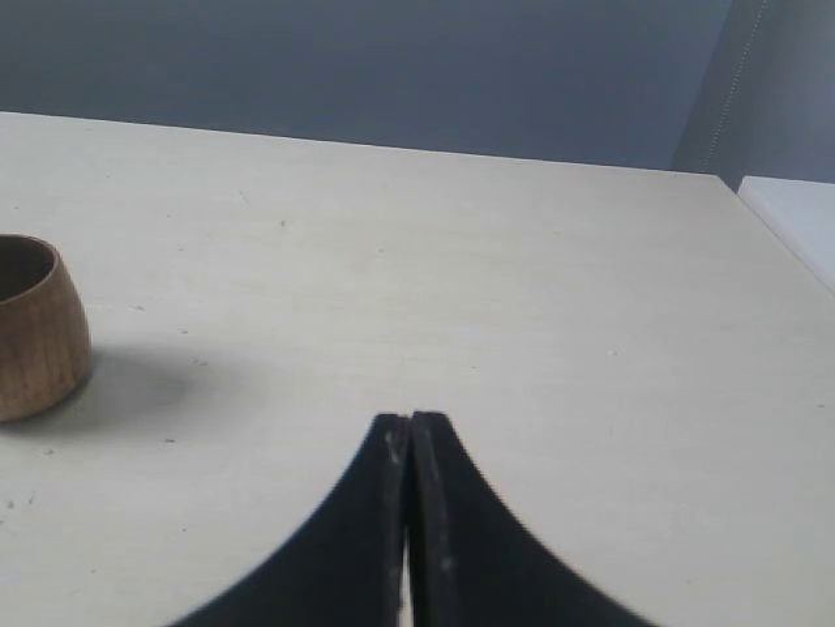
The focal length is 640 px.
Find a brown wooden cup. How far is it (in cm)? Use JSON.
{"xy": [45, 336], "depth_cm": 30.5}
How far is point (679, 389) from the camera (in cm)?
40.2
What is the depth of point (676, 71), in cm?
90.0
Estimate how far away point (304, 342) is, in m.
0.402
